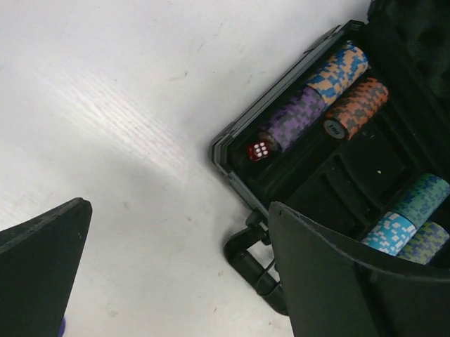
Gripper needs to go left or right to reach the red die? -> Right
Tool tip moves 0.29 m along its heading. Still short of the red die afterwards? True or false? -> False
